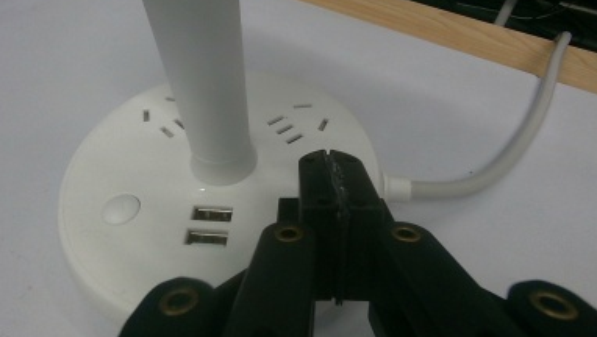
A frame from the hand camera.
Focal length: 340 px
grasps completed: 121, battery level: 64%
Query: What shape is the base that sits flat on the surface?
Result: Round, like a disc
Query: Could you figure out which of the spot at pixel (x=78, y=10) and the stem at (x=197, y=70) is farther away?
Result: the spot at pixel (x=78, y=10)
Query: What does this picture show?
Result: It shows a black gripper in front of a white, round-based power outlet stand with a cable attached.
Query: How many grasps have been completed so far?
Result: 121 grasps have been completed so far.
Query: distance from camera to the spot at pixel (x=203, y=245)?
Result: 0.104m
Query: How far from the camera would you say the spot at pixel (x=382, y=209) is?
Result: 0.076m
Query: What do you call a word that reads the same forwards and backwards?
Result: A palindrome
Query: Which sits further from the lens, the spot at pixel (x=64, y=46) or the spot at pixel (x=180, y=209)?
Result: the spot at pixel (x=64, y=46)
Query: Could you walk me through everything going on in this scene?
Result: A white device with a round base and an upright post sits on a pale surface, with power sockets, USB ports and a button on top of the base. A thick white cable runs from its side toward a wooden edge at the top right. A black gripper with brass-coloured rings at its joints reaches in from the bottom, its jaws closed.
